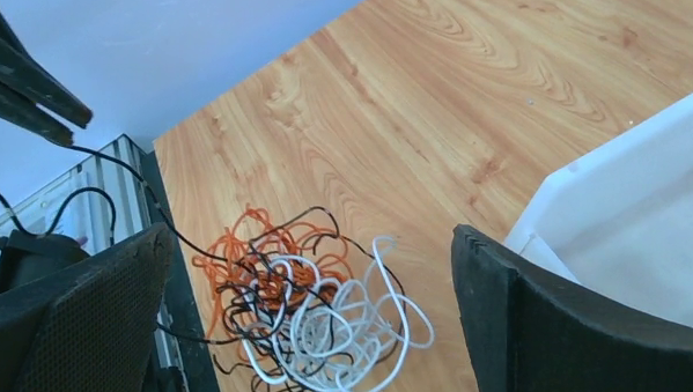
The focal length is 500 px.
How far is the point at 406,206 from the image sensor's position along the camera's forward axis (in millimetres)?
437

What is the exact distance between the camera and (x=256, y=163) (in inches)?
21.21

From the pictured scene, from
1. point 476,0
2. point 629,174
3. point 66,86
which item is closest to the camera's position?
point 629,174

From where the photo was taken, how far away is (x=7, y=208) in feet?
2.13

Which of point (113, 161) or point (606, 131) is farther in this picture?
point (113, 161)

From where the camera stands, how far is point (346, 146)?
503 mm

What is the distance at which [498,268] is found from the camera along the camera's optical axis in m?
0.11

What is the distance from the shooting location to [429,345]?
1.195 feet

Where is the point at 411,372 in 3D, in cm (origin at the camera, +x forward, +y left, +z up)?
(35.9, -4.6, -12.5)

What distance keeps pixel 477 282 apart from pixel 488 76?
0.40 metres

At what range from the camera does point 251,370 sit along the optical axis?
0.41 m

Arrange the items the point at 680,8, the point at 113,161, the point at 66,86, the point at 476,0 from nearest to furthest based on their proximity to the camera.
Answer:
the point at 680,8
the point at 476,0
the point at 66,86
the point at 113,161

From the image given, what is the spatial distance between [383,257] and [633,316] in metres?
0.34

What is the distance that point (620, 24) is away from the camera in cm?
45.7

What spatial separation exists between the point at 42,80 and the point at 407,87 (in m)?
0.42

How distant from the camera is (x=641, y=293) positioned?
0.33 metres

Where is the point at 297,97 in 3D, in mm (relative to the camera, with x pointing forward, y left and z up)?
(574, 56, 115)

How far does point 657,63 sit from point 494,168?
165 mm

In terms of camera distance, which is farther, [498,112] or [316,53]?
[316,53]

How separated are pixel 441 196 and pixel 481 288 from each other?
31.4 cm

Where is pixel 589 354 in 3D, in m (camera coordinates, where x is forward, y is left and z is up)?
(0.072, -0.035, -0.022)

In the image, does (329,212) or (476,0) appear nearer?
(329,212)

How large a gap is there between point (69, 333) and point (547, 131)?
0.41 metres
